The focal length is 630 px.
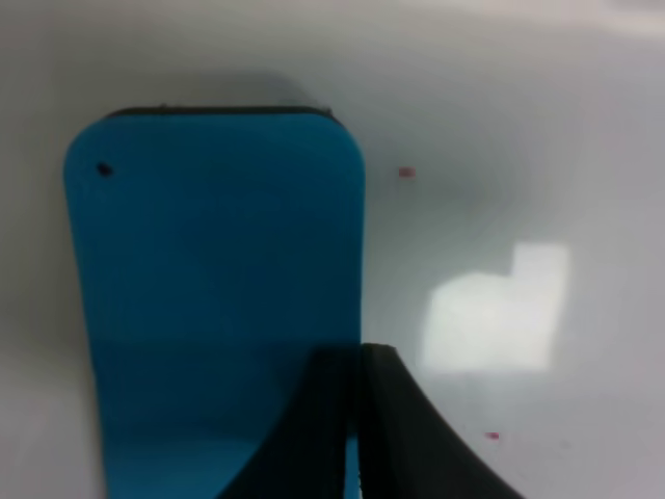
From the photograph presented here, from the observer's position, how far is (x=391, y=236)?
121 mm

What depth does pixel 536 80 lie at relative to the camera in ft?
0.38

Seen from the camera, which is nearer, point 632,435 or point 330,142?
point 330,142

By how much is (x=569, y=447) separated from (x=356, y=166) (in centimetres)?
7.9

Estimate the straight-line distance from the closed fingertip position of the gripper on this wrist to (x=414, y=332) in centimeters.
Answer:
2.0

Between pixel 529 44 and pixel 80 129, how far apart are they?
8.0 cm

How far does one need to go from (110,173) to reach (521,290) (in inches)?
3.14

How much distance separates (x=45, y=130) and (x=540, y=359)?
104mm

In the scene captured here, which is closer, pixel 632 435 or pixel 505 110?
pixel 505 110

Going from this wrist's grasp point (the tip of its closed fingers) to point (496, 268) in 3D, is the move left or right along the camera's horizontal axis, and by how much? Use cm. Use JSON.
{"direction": "right", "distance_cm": 2.9}

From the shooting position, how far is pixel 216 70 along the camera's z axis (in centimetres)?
11.0

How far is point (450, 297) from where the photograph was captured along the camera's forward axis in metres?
0.12

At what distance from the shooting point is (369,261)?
0.12 metres

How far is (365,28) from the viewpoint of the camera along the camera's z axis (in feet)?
0.36

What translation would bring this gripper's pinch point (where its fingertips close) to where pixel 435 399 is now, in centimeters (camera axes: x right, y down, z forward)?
(1.8, 0.1, 1.1)

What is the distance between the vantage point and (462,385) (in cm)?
13.0

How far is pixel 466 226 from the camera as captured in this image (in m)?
0.12

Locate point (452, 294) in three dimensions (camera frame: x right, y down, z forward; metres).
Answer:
(0.023, 0.009, 0.125)

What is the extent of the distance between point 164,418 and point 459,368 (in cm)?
5.9

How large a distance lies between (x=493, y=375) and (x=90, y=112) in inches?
3.61

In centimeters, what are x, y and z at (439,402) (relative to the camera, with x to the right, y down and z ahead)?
(2.1, 3.1, 13.1)

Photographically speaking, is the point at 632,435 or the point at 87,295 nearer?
the point at 87,295

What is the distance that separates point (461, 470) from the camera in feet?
0.26

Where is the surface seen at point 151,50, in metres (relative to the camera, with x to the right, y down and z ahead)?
(-0.031, -0.034, 0.108)

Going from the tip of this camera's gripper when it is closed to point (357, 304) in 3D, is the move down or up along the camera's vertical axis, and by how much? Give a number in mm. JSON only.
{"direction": "up", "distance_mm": 20}
